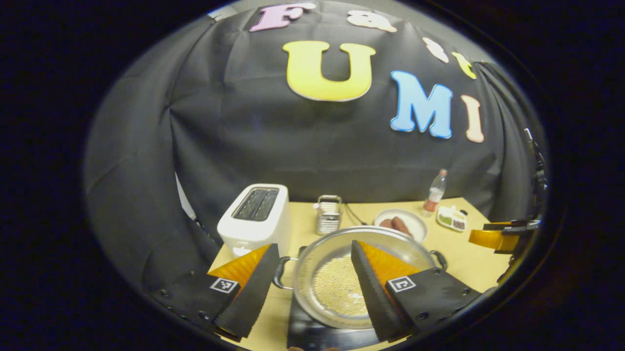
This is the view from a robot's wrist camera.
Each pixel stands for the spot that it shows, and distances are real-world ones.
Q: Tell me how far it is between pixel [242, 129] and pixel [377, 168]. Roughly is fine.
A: 22 in.
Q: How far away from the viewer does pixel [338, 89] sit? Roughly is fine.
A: 18 in.
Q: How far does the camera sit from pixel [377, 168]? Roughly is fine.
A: 23 in.
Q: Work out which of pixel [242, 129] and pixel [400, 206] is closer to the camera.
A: Pixel [242, 129].
